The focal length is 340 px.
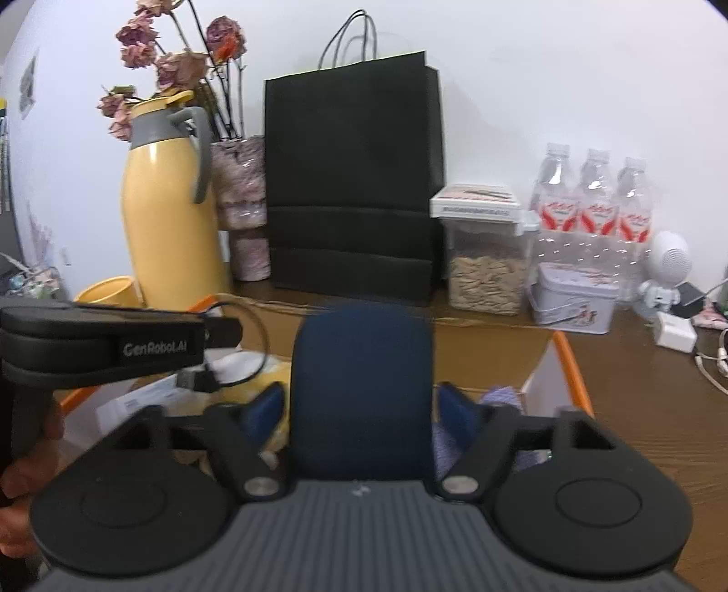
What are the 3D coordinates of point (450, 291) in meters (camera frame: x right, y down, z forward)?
(0.113, -0.016, 0.430)

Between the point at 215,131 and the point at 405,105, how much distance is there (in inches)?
12.62

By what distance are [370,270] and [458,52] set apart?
1.177 ft

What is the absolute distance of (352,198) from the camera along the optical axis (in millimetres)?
431

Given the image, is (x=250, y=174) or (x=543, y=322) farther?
(x=250, y=174)

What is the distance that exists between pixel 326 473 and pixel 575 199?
45.5 centimetres

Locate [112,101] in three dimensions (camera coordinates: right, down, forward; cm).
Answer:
(-47.6, -38.3, 42.4)

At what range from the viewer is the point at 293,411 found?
12.1 centimetres

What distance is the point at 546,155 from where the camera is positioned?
398 mm

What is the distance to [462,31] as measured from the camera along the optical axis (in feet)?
1.205

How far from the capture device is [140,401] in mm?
183

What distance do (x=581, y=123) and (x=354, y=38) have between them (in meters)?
0.372

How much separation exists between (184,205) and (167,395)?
0.277 metres

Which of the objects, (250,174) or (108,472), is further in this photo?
(250,174)

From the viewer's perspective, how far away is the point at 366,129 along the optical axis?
38.7 centimetres

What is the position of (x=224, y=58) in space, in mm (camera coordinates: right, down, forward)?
(-159, -281, 289)

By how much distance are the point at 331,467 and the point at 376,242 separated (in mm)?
358

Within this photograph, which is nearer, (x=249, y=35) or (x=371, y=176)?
(x=371, y=176)

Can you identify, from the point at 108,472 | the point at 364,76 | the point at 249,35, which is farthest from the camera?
the point at 249,35

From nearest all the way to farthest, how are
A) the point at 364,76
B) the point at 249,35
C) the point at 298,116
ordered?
1. the point at 364,76
2. the point at 298,116
3. the point at 249,35

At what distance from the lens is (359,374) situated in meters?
0.129

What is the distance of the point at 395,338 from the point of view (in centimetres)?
14.2

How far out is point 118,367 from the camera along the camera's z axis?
8.2 centimetres
